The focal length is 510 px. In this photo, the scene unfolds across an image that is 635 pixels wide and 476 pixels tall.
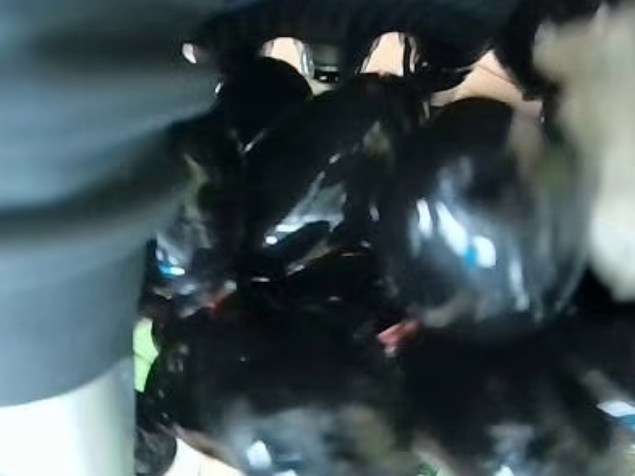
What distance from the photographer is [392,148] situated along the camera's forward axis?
3.12 inches

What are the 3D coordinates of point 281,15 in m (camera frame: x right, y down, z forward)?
(-0.006, -0.033, 0.083)

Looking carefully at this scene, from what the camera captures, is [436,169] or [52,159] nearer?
[52,159]

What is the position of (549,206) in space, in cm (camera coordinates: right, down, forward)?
(2.8, -0.3, 6.9)

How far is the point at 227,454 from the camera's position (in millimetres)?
75

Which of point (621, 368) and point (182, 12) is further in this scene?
point (621, 368)

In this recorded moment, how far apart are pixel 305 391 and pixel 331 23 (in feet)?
0.18

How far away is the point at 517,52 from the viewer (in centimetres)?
8.7

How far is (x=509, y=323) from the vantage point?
2.91 inches

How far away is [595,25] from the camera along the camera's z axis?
0.08 m

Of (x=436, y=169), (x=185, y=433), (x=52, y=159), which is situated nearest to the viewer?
(x=52, y=159)

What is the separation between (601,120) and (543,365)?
33mm

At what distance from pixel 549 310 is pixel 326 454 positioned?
37 millimetres

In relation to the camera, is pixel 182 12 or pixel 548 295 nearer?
pixel 182 12

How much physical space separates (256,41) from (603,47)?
0.05 m

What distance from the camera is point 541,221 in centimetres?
6.9

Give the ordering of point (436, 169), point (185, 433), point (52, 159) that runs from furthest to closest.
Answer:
point (185, 433)
point (436, 169)
point (52, 159)

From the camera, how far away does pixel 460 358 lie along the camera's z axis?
0.264 ft

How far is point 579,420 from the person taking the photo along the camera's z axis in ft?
0.24

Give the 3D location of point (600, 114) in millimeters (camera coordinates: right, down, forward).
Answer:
(36, -15, 75)

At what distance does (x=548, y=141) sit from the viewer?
0.07 metres

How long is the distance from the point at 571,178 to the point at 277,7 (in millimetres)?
47

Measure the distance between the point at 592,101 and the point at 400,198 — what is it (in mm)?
27
